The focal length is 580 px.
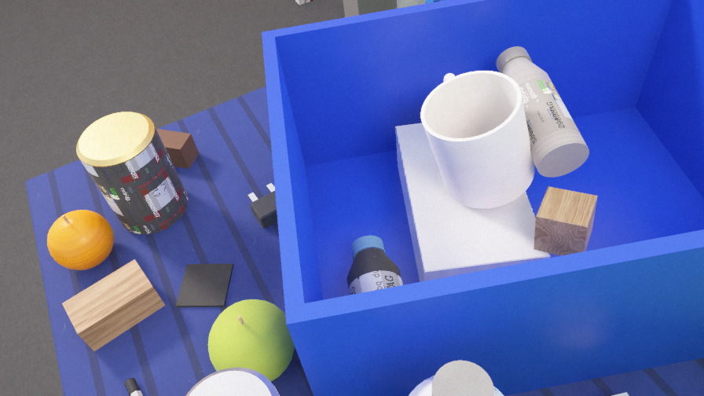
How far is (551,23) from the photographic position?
0.549 meters

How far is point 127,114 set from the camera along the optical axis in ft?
1.839

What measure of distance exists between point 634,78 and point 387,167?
0.280m

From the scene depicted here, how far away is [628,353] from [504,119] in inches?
8.36

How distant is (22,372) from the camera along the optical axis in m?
1.415

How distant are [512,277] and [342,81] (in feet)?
0.982

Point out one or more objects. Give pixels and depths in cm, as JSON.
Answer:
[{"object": "block", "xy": [112, 305], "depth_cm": 51.0}, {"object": "can", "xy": [133, 171], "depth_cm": 53.4}, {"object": "bottle", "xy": [544, 116], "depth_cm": 47.0}, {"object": "mug", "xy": [486, 156], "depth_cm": 44.4}]

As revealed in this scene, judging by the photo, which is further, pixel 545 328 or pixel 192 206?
pixel 192 206

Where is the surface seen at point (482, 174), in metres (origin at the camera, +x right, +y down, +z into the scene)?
(0.104, -0.018, 0.459)

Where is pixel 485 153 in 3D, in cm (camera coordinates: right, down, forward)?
(10.2, -3.4, 44.1)

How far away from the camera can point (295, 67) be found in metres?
0.542

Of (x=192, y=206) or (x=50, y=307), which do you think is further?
(x=192, y=206)

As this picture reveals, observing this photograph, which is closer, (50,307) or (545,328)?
(545,328)

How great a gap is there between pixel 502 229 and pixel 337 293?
0.521 feet

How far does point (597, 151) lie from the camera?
612mm

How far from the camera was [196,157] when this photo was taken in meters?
0.672

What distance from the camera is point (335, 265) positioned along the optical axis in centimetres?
55.0

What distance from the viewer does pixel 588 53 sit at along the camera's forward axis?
1.910ft
